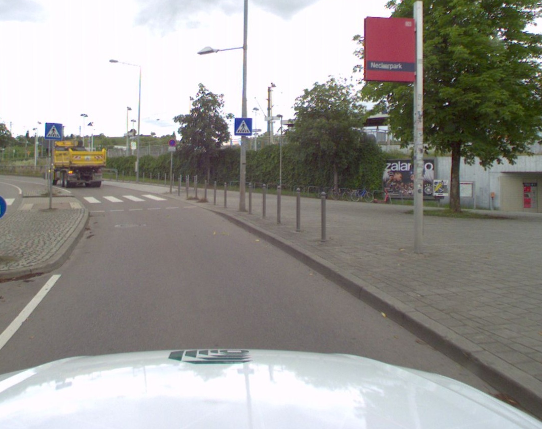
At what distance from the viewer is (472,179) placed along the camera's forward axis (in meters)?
34.4

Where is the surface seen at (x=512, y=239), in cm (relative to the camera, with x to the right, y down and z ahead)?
(471, 44, 1073)

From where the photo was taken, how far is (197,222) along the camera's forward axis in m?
13.4

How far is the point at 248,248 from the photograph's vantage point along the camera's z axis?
9295mm

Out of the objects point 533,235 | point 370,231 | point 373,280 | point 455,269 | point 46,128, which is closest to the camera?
point 373,280

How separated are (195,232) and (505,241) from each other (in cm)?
635

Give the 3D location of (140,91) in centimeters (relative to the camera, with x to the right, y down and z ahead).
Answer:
(-1149, -1055, 4073)

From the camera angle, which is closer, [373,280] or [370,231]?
[373,280]

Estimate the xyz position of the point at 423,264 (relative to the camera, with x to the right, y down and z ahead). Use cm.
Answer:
(202, 65, 727)

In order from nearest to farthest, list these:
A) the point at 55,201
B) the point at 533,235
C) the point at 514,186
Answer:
1. the point at 533,235
2. the point at 55,201
3. the point at 514,186

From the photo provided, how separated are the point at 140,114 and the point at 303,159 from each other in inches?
570

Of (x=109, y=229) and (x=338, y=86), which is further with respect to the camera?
(x=338, y=86)

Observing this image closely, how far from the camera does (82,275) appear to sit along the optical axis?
6773mm

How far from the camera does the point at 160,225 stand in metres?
13.0

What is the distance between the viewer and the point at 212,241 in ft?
32.9

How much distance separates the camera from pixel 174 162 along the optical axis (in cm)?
4903

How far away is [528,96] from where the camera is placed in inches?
701

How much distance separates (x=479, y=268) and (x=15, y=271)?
6439mm

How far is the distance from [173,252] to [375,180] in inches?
1189

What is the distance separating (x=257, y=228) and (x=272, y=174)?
103ft

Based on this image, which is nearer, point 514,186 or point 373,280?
point 373,280

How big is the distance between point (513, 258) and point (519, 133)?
12.2 metres

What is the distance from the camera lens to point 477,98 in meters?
17.9
